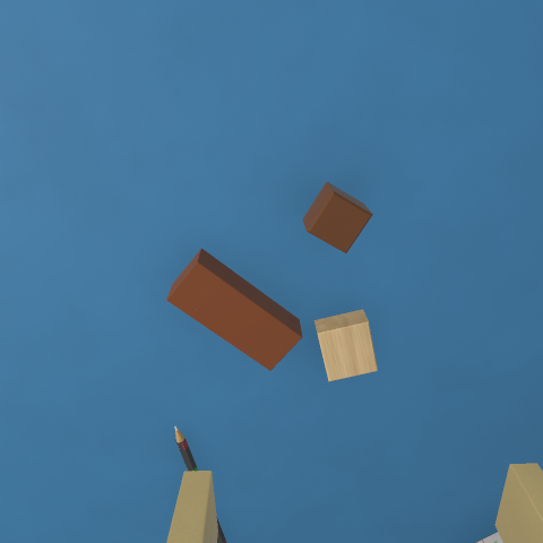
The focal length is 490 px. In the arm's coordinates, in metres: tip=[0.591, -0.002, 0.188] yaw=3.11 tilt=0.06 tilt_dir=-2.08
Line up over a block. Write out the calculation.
Block: at (336, 217)
Spot straight below the gripper: (296, 248)
Error right in the image ~ 0.020 m
Error up in the image ~ 0.027 m
Image right, in the arm's axes = (cos(yaw), sin(yaw)) = (cos(3.11), sin(3.11)) = (-1.000, 0.032)
Image up, in the arm's axes = (-sin(yaw), cos(yaw)) = (-0.032, -1.000)
Move = error right * image right + error up * image up = 0.020 * (-1.000, 0.032) + 0.027 * (-0.032, -1.000) = (-0.021, -0.026) m
Target = tip + move = (0.591, -0.002) + (-0.021, -0.026) = (0.570, -0.028) m
Length of the move = sqrt((-0.021)**2 + (-0.026)**2) = 0.033 m
Lined up already (within 0.02 m)? 0.033 >= 0.02, so no
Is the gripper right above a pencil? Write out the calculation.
Pencil: at (192, 466)
Spot straight below the gripper: (296, 248)
Error right in the image ~ -0.078 m
Error up in the image ~ -0.164 m
Image right, in the arm's axes = (cos(yaw), sin(yaw)) = (cos(3.11), sin(3.11)) = (-1.000, 0.032)
Image up, in the arm's axes = (-sin(yaw), cos(yaw)) = (-0.032, -1.000)
Move = error right * image right + error up * image up = -0.078 * (-1.000, 0.032) + (-0.164) * (-0.032, -1.000) = (0.083, 0.162) m
Target = tip + move = (0.591, -0.002) + (0.083, 0.162) = (0.674, 0.160) m
Length of the move = sqrt(0.083**2 + 0.162**2) = 0.182 m
Lined up (within 0.02 m)? 0.182 >= 0.02, so no
